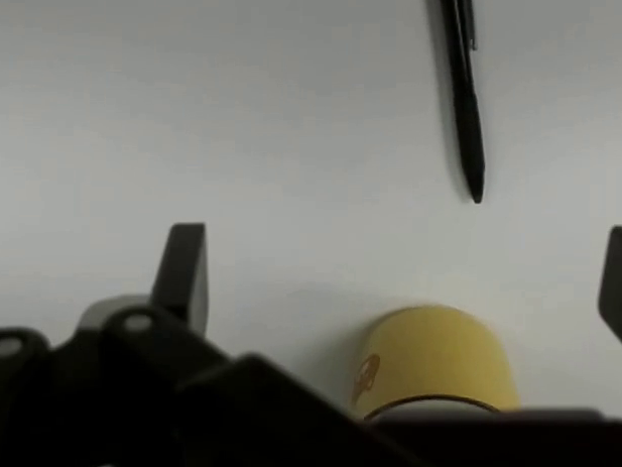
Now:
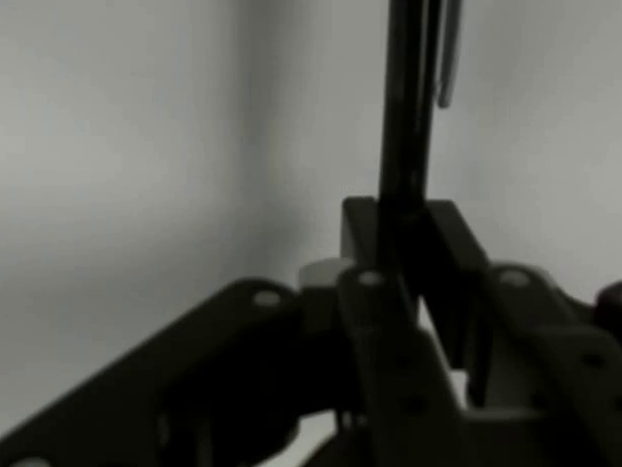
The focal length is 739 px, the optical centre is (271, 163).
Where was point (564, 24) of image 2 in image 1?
[522, 18]
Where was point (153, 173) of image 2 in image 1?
[315, 132]
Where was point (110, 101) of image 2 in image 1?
[287, 97]
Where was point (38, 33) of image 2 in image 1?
[246, 68]
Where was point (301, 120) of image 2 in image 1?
[391, 90]
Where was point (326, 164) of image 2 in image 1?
[407, 112]
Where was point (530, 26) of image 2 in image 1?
[505, 22]
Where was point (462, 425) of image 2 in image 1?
on the gripper
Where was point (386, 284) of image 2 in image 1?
on the gripper
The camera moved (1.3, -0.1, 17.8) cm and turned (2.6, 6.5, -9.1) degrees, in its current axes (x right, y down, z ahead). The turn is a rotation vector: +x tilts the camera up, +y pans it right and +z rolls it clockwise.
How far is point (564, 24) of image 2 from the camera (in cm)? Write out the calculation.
Match in image 1: (522, 18)
Lens distortion: small
Without the rotation = (522, 18) rotated by (-2.6, -6.5, 9.1) degrees = (447, 90)
Disparity in x = 447 - 564 = -117 px
Pixels from centre = 447 - 271 = 176 px
Depth = (focal length · move right - pixels from centre · move ahead) / disparity = (739 · 1.3 - 176 · 17.8) / (-117) = (960.7 - 3132.8) / (-117) = -2172.1 / (-117) = 18.6 cm
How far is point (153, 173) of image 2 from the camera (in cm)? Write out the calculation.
Match in image 1: (315, 132)
Lens distortion: small
Without the rotation = (315, 132) rotated by (-2.6, -6.5, 9.1) degrees = (233, 166)
Disparity in x = 233 - 153 = 80 px
Pixels from centre = 233 - 271 = -38 px
Depth = (focal length · move right - pixels from centre · move ahead) / disparity = (739 · 1.3 - (-38) · 17.8) / 80 = (960.7 - (-676.4)) / 80 = 1637.1 / 80 = 20.5 cm
